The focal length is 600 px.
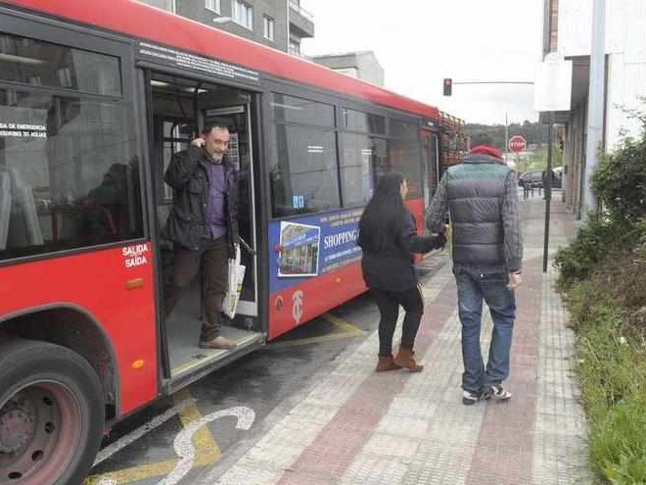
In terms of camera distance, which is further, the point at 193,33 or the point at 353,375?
the point at 353,375

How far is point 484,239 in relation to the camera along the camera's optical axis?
14.4 feet

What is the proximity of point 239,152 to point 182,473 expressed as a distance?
2.86 meters

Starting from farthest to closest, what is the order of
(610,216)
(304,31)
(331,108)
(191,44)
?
(304,31)
(610,216)
(331,108)
(191,44)

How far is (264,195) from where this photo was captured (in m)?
5.14

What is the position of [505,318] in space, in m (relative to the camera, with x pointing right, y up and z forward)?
(1.36, -0.57, 4.53)

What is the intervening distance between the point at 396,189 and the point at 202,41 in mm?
1899

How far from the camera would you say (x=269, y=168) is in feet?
17.2

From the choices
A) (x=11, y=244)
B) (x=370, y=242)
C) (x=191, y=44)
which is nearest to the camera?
(x=11, y=244)

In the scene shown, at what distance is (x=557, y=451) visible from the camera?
12.7ft

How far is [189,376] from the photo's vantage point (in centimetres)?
421

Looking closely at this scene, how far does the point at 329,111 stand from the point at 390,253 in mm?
2191

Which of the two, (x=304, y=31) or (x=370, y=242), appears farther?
(x=304, y=31)

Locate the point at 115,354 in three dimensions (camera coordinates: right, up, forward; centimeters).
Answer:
(-124, -67, 350)

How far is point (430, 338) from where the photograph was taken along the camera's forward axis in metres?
6.40

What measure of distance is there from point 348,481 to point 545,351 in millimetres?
3163

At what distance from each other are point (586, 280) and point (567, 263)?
2.33 ft

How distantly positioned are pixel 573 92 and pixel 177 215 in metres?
20.3

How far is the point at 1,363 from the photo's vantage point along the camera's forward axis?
9.11 feet

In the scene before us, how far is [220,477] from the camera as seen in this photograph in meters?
3.55

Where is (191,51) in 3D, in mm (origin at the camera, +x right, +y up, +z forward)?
(-941, 1363, 4222)

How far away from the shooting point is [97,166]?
343cm

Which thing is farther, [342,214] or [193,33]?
[342,214]
